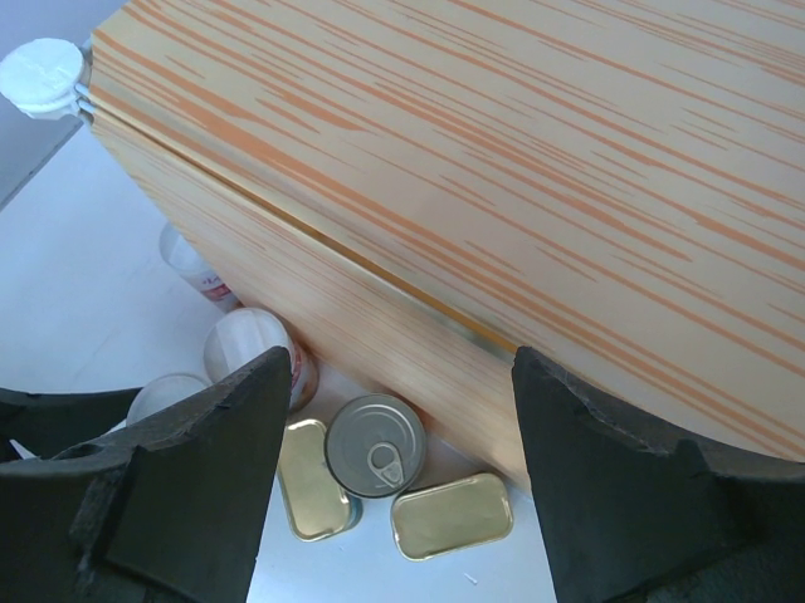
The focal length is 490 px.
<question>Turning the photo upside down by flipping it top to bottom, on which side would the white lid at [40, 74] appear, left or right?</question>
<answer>left</answer>
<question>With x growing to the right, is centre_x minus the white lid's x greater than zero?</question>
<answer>yes</answer>
